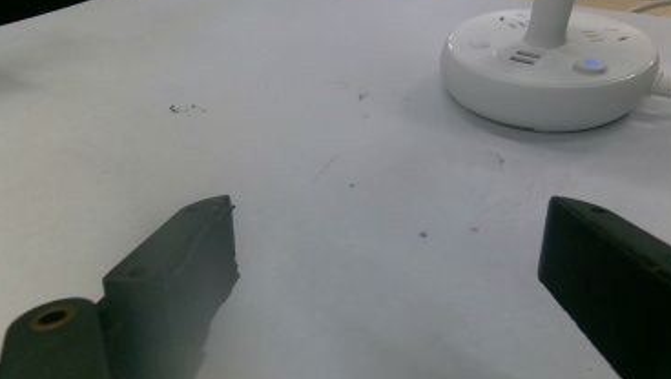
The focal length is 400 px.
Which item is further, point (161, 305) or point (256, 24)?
point (256, 24)

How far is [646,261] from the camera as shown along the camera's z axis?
6.6 centimetres

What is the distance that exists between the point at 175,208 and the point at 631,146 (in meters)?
0.23

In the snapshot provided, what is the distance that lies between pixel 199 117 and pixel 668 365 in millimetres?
261

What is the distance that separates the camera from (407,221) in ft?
0.58

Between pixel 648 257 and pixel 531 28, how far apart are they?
196mm

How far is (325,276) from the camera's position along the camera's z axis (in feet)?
0.52

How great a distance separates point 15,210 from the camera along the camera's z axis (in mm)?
216

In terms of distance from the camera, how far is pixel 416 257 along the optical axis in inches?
6.32

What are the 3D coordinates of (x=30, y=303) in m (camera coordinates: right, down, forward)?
(-0.126, 0.047, 0.167)

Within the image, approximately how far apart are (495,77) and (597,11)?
0.664ft

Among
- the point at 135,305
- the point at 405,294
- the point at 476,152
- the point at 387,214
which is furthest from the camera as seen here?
the point at 476,152

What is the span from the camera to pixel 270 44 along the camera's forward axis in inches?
13.57

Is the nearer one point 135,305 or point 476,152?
point 135,305

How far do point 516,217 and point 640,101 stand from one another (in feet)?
0.34

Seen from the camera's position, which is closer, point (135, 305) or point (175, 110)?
point (135, 305)

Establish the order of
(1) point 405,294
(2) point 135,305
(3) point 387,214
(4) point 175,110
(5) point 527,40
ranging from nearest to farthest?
1. (2) point 135,305
2. (1) point 405,294
3. (3) point 387,214
4. (5) point 527,40
5. (4) point 175,110

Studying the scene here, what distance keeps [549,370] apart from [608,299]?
0.06 metres

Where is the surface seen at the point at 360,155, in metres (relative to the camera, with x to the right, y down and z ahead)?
(0.014, -0.018, 0.216)

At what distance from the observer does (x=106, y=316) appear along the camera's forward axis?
0.218ft

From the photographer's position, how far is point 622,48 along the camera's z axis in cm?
21.1

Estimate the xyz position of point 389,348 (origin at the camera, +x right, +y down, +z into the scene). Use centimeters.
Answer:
(1.8, 5.4, 13.4)

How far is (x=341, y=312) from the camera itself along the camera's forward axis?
5.76 inches
